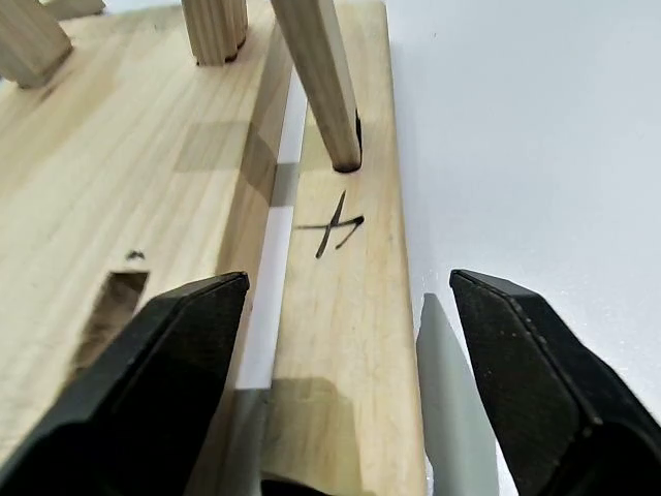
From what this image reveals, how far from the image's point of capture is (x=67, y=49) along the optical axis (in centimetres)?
17.3

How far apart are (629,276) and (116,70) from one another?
0.24m

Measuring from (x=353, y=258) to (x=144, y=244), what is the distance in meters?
0.07

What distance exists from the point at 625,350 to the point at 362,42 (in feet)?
0.58

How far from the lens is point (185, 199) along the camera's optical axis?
12.0 cm

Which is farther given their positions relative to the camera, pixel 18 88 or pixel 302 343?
pixel 18 88

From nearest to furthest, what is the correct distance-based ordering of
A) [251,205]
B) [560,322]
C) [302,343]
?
[560,322], [302,343], [251,205]

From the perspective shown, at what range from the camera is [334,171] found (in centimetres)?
11.7

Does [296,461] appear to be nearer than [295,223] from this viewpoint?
Yes

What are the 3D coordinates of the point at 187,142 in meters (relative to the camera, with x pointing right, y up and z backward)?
(-0.069, 0.054, -0.140)

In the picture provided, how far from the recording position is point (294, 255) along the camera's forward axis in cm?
9.7

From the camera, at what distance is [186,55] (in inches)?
6.32

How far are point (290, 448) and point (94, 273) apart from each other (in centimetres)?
8.6

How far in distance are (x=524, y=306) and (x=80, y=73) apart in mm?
224

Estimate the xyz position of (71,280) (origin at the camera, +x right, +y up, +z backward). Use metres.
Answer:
(-0.090, -0.006, -0.104)

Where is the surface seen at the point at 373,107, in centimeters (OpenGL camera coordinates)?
(1.3, 6.7, -13.5)

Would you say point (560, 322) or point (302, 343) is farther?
point (302, 343)

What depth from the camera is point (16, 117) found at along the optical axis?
0.15m

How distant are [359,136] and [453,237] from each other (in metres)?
0.05

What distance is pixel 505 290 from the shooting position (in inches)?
2.83

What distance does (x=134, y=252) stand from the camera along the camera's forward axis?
104 millimetres

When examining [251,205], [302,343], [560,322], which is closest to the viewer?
[560,322]

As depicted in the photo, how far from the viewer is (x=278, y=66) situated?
16.3 cm
